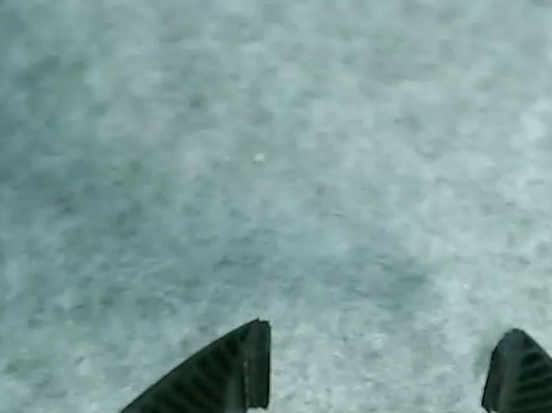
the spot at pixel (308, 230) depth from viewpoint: 13.2 centimetres.
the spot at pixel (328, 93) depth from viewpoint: 12.0 centimetres.
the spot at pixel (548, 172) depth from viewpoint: 12.1 centimetres.
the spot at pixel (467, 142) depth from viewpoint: 12.1 centimetres.
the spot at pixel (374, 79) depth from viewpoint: 11.8 centimetres.
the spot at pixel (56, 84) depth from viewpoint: 12.5 centimetres.
